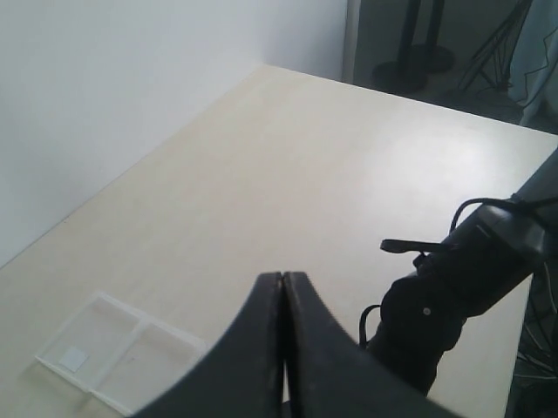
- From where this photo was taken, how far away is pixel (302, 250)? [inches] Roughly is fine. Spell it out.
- twenty-seven inches
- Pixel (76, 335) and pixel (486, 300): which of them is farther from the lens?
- pixel (76, 335)
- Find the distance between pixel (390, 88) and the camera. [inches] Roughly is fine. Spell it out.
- ninety-nine inches
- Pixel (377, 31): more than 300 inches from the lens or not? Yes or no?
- no
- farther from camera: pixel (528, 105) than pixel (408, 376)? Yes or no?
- yes
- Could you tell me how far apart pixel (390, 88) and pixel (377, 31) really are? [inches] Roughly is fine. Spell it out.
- thirty inches
